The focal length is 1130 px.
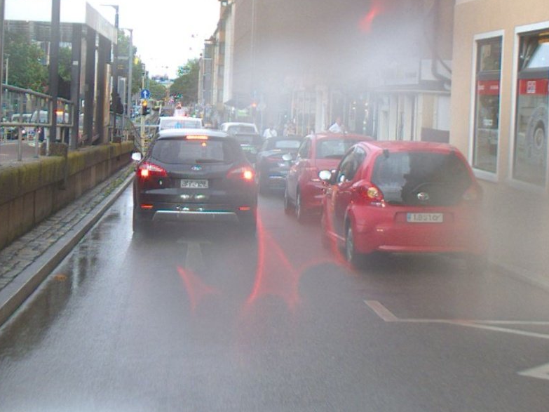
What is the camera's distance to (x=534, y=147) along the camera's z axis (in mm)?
18889

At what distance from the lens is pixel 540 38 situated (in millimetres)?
19138

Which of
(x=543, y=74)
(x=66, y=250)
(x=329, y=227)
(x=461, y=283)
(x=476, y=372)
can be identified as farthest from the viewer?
(x=543, y=74)

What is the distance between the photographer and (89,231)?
52.6ft

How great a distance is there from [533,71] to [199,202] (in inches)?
271

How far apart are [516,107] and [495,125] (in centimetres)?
186

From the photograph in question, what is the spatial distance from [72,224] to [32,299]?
669cm

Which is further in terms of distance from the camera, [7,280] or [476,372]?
[7,280]

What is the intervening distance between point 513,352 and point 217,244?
745cm

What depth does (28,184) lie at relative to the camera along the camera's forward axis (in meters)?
13.4

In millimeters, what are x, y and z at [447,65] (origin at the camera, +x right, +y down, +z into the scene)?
(4124, -3204, 27122)

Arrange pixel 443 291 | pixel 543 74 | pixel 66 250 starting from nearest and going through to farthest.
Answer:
1. pixel 443 291
2. pixel 66 250
3. pixel 543 74

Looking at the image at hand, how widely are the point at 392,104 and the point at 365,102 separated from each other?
4.38 metres

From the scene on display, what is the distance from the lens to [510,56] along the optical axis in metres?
20.1

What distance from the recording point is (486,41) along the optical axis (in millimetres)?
21791

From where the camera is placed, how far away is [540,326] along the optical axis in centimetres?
969

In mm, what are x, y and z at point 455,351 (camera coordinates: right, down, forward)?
(1334, 1017, 8554)

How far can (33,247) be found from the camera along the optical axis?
13.0 m

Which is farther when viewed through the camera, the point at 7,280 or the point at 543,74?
the point at 543,74

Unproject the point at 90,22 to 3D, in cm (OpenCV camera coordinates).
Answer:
(-352, -335, 2136)

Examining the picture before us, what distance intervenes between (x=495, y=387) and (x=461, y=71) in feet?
54.8

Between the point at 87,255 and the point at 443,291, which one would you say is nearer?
the point at 443,291

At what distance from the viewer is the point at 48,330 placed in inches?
340
